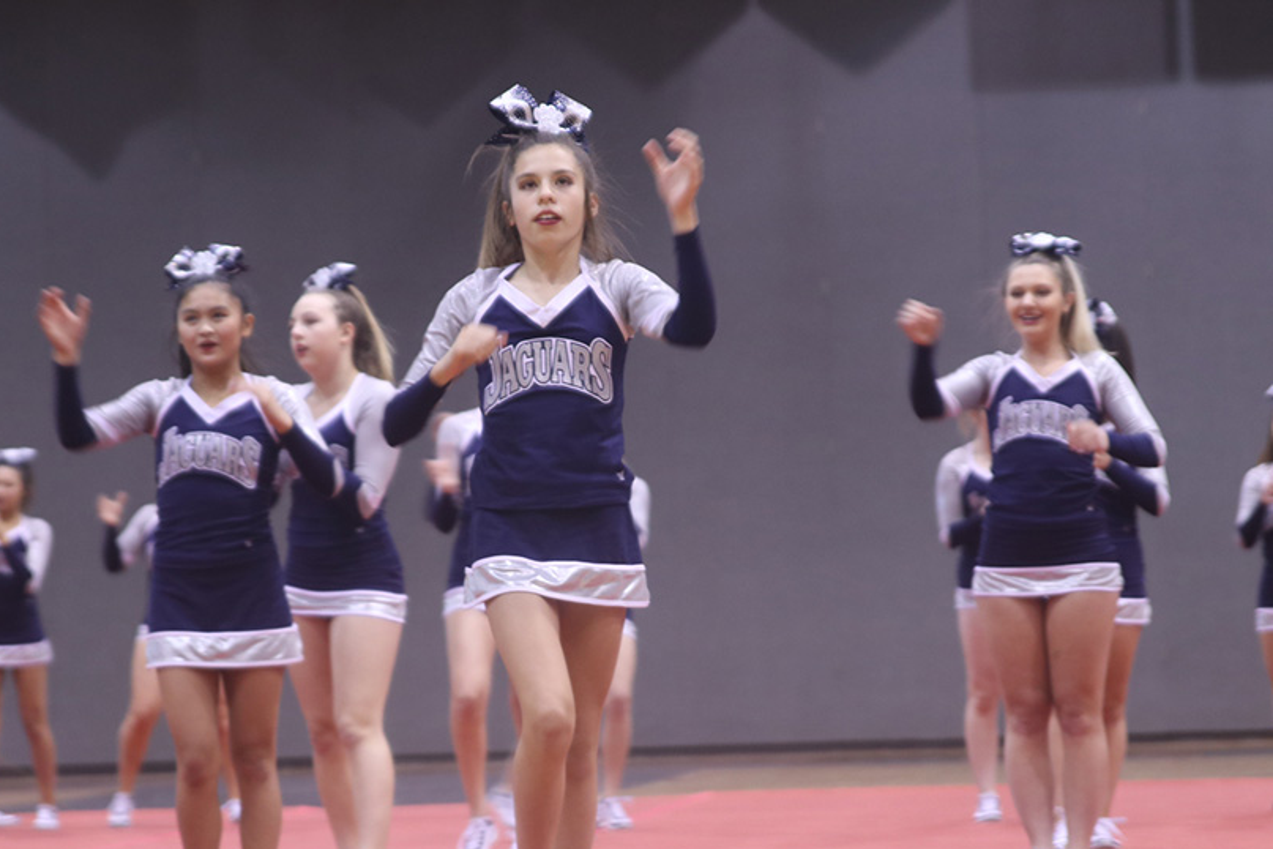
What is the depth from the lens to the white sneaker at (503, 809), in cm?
1259.4
